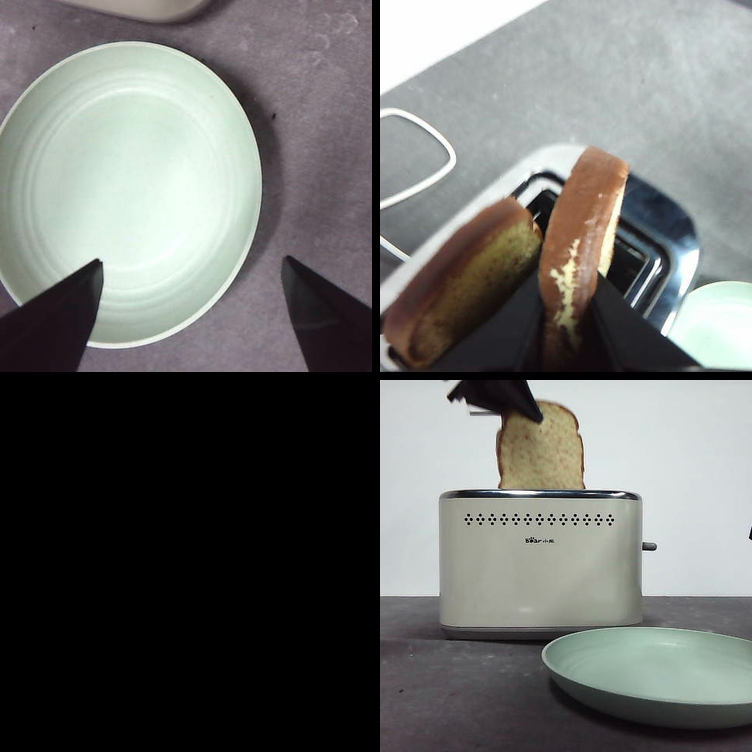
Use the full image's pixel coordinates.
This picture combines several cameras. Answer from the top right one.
### What's the camera depth reading for point (447, 303)?
The camera's distance to point (447, 303) comes out to 181 millimeters.

### What's the camera depth reading for the bread seen at (581, 224)?
The camera's distance to the bread seen at (581, 224) comes out to 84 millimeters.

### What's the camera depth reading for point (680, 178)?
The camera's distance to point (680, 178) comes out to 510 millimeters.

### What's the camera depth reading for point (546, 101)?
The camera's distance to point (546, 101) comes out to 582 millimeters.

### What's the camera depth reading for point (693, 131)?
The camera's distance to point (693, 131) comes out to 566 millimeters.

### What's the camera depth reading for point (489, 297)?
The camera's distance to point (489, 297) comes out to 215 millimeters.

### Could you estimate how far point (681, 329) is from the camera?
From the viewpoint of this photo, point (681, 329) is 387 millimeters away.

